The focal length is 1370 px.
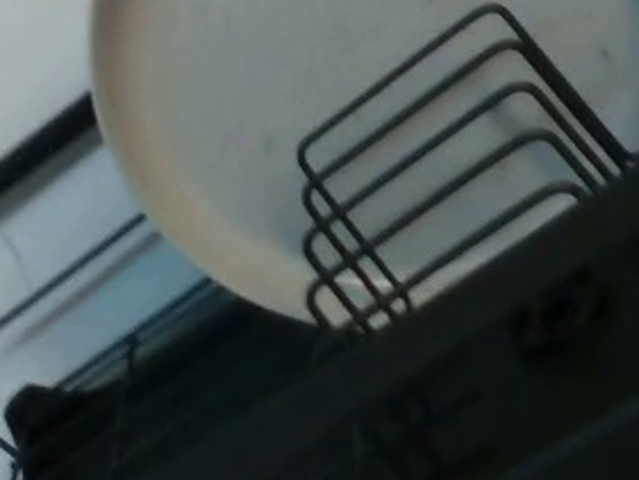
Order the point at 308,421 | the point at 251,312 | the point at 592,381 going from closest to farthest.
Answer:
1. the point at 308,421
2. the point at 592,381
3. the point at 251,312

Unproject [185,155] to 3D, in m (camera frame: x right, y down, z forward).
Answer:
(-0.042, -0.026, 0.430)

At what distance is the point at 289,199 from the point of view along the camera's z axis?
0.436m

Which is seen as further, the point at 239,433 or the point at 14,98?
the point at 14,98

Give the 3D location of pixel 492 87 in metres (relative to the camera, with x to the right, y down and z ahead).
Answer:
(0.052, -0.046, 0.421)

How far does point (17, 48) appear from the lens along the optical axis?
0.534 metres

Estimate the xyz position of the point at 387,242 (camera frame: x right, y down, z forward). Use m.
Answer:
(0.021, 0.001, 0.433)

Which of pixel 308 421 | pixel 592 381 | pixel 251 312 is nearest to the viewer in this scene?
pixel 308 421

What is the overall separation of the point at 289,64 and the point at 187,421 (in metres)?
0.157

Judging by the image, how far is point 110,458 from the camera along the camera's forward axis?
0.533 meters

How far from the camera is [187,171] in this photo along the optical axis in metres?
0.430

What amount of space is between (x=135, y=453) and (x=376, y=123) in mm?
174

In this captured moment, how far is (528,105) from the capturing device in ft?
1.383

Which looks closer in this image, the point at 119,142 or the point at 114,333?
the point at 119,142

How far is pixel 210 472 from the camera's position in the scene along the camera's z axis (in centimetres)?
28.5

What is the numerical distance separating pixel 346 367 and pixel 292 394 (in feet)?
0.042

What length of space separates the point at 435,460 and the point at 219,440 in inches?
5.46

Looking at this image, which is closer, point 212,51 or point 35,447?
point 212,51

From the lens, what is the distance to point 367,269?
434mm

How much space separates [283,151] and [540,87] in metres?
0.081

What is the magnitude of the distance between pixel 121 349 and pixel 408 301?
0.194 m

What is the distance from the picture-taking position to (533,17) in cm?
41.5

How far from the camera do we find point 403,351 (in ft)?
0.890
